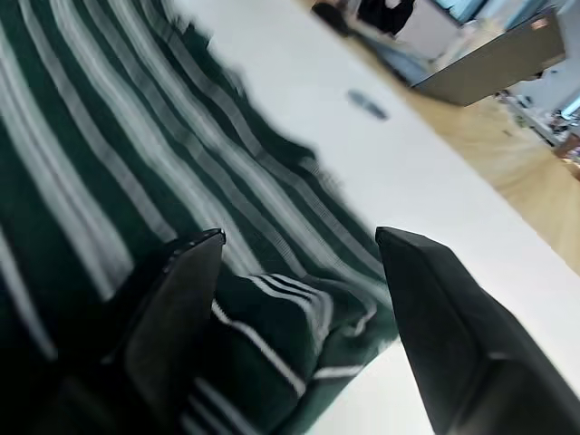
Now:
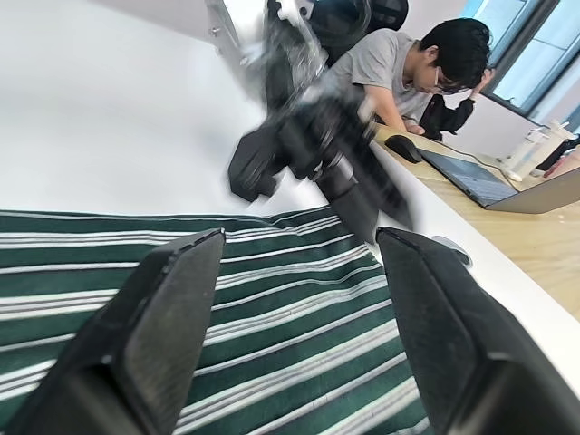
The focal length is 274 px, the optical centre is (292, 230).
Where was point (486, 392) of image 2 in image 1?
on the gripper
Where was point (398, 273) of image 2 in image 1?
on the gripper
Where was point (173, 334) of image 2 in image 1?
on the gripper
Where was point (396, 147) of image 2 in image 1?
[328, 11]
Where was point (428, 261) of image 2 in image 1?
on the gripper
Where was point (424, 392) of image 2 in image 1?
on the gripper
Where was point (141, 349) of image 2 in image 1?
on the gripper
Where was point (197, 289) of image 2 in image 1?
on the gripper
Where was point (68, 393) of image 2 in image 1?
on the gripper
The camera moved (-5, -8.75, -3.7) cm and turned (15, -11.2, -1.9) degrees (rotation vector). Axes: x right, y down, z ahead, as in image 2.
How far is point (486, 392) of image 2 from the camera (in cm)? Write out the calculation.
In image 1: it moves with the camera, so can't triangulate
Depth ≈ 5.4 cm
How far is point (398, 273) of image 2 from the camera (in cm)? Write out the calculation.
In image 1: it moves with the camera, so can't triangulate
Depth ≈ 8.4 cm
